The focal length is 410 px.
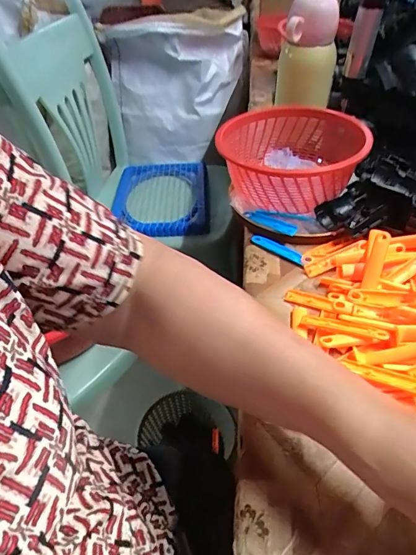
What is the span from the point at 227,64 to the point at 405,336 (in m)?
1.024

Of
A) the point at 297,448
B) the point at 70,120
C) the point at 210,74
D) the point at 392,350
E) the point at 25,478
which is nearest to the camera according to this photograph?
the point at 25,478

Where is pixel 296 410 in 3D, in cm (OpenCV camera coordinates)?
(5.2, 7.8, 24.2)

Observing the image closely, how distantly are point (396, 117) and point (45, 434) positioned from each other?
1.790 ft

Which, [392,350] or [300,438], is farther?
[392,350]

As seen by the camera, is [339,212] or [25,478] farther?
[339,212]

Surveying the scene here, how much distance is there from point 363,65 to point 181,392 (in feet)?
2.580

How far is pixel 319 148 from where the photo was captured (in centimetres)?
61.5

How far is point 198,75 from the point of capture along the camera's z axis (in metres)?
1.092

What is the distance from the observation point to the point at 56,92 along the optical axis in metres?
0.895

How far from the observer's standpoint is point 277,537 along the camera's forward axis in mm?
260

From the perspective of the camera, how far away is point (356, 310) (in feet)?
1.247

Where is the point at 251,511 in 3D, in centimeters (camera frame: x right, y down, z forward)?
(2.9, 15.5, 27.2)

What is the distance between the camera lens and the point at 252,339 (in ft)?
0.868

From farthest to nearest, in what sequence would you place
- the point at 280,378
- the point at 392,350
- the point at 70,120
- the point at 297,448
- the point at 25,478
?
the point at 70,120 → the point at 392,350 → the point at 297,448 → the point at 280,378 → the point at 25,478

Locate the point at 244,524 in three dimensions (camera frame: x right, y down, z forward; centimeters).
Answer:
(2.4, 16.1, 26.7)

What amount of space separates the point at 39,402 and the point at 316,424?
0.153 meters

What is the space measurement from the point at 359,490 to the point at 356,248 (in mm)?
247

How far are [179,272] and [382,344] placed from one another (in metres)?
0.189

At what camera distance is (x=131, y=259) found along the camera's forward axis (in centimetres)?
29.0

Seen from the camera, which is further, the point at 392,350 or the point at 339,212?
the point at 339,212

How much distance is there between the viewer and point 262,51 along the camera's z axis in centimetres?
105.2

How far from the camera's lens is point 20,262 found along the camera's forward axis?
235mm
